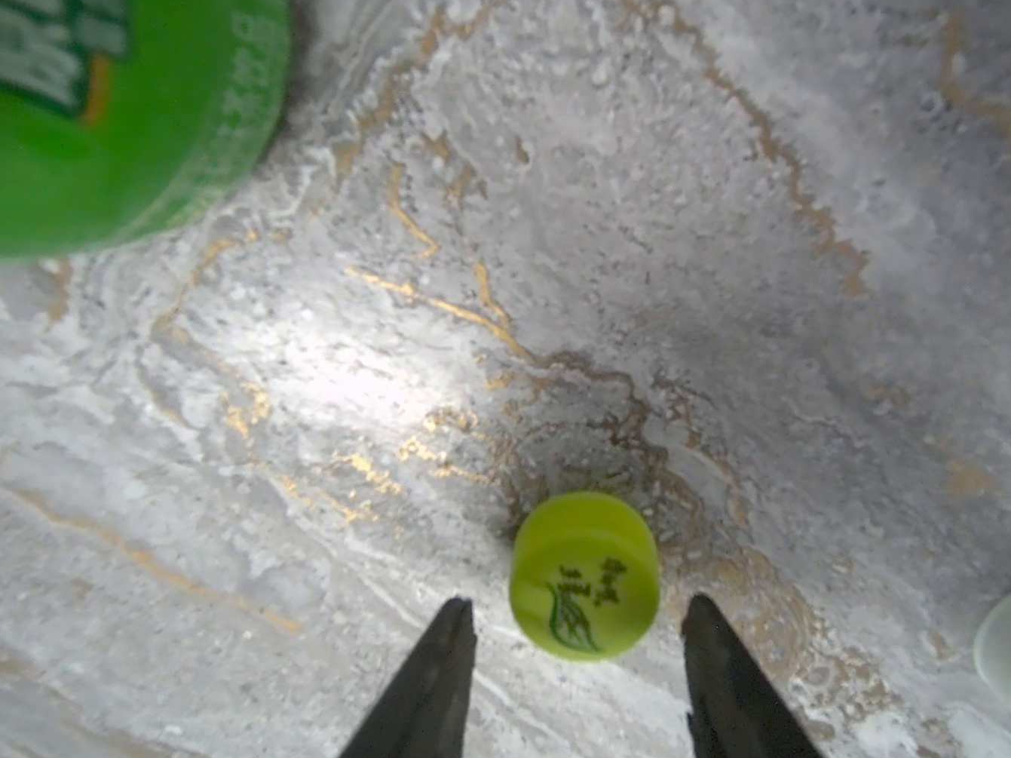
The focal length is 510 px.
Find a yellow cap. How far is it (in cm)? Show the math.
Pixel: (585, 554)
Opposite edges: (512, 576), (659, 576)
Size in the image = 659 - 512 = 147 px
Actual size ≈ 2.6 cm
Distance = focal length * actual size / size in the image = 510 * 2.6 / 147 = 9.0 cm
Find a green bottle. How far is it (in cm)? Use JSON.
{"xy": [83, 23], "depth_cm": 4.7}
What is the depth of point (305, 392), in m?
0.098
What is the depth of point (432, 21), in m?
0.080
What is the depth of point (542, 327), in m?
0.093
